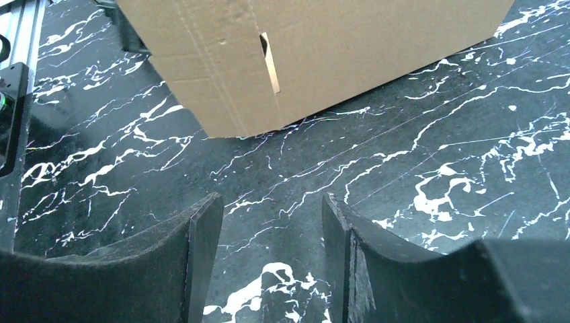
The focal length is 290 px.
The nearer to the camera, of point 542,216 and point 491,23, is point 542,216.
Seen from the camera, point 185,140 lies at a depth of 266 millimeters.
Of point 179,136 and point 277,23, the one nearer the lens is point 277,23.
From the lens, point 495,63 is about 236 millimeters away.
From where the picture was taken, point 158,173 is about 254 millimeters away.
